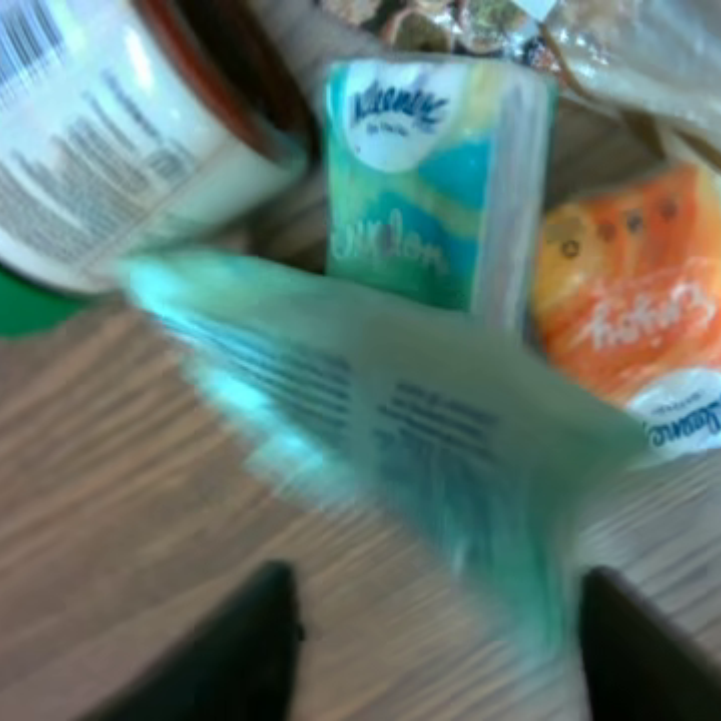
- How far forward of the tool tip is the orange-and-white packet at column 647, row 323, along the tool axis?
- The orange-and-white packet at column 647, row 323 is 8.3 centimetres ahead.
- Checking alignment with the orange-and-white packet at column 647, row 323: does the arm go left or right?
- Right, judging by the image.
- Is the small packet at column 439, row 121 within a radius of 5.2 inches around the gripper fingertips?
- yep
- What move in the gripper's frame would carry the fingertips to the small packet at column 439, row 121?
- The gripper should go 0.2 centimetres to the left, 5.9 centimetres up and 7.7 centimetres forward.
